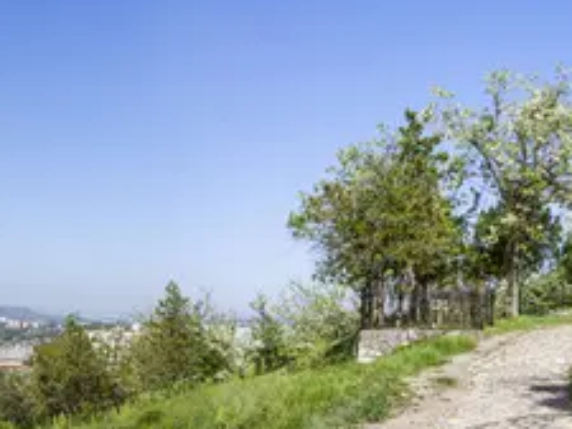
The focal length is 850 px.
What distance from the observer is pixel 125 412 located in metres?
24.4

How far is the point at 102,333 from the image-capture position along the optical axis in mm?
53277

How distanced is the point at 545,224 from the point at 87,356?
23739 mm

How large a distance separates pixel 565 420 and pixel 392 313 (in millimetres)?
14245

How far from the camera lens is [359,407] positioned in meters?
14.9

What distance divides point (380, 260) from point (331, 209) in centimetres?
217

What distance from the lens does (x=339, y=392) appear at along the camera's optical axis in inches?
656

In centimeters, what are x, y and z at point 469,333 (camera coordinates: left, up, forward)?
(-536, -351, 2450)

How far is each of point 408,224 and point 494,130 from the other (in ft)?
34.3

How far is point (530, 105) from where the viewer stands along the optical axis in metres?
33.5

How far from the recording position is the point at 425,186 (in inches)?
1151

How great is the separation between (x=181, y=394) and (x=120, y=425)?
3.51 metres

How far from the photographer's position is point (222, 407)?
1787 cm

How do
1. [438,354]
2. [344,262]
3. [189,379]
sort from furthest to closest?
[189,379] → [344,262] → [438,354]

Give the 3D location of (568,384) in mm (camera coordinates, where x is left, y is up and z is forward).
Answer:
(-5524, -3350, 16141)

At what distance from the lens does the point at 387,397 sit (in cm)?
1596

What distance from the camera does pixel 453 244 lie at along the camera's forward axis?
31047 mm

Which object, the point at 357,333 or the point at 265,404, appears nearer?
the point at 265,404

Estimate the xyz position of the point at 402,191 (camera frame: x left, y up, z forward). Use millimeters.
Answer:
(-3672, 708, 26443)

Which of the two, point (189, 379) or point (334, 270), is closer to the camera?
point (334, 270)

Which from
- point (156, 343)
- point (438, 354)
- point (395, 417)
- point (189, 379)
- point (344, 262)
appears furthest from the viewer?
point (156, 343)

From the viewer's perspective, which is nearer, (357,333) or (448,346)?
(448,346)

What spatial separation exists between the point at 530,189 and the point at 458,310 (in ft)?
28.4
